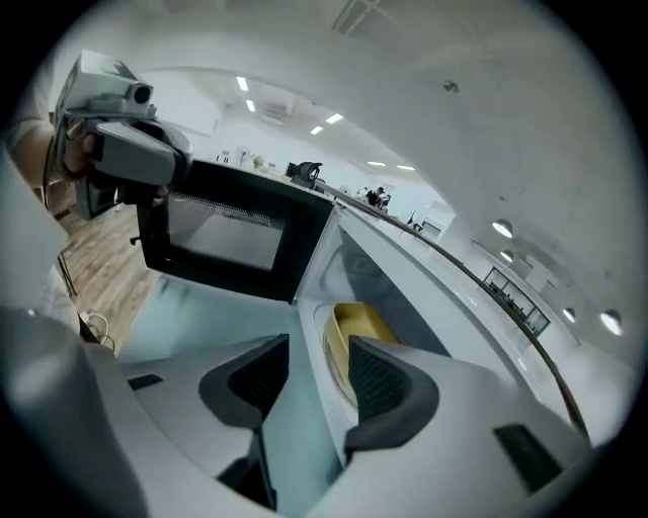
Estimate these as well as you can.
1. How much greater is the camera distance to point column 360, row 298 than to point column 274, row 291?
Point column 360, row 298 is 73 mm farther back.
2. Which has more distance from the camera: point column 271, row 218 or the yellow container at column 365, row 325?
The yellow container at column 365, row 325, it's more distant.
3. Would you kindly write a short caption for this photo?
A wrist-camera view of a gripper reaching towards an open microwave with a container inside.
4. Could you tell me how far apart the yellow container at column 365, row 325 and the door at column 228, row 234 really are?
roughly 322 mm
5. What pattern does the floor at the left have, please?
Wood grain
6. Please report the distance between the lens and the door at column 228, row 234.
Approximately 246 mm.
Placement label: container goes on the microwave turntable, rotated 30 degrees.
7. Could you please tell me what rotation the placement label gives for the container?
The label gives a rotation of 30 degrees.
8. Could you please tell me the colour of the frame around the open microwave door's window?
Black
